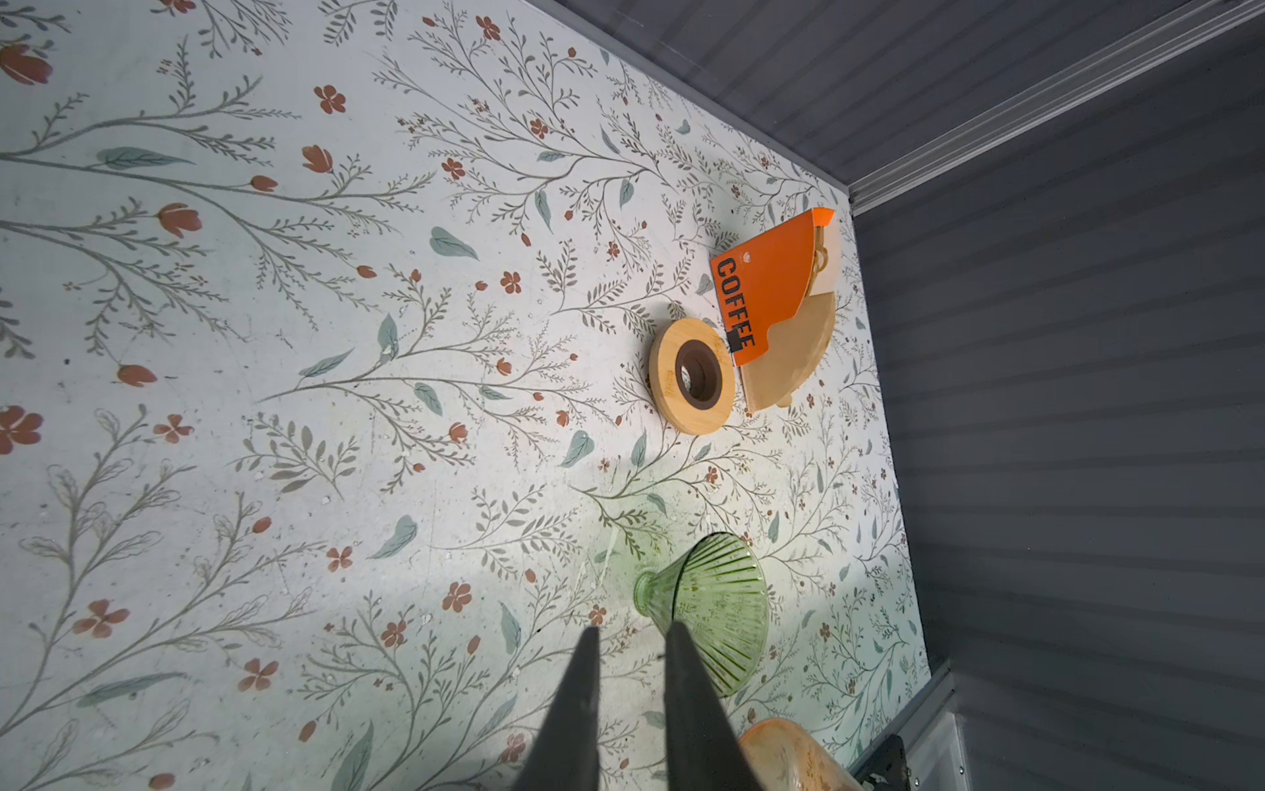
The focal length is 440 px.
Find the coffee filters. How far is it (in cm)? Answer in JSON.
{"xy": [798, 350], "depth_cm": 42.1}
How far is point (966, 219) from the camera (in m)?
0.665
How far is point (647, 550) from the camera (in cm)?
36.4
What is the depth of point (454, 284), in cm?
29.9
